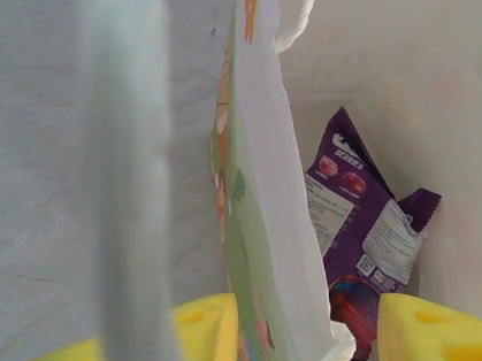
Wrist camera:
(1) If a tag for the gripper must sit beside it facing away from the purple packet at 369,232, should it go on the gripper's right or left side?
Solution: left
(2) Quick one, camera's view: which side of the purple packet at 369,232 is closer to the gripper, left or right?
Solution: left
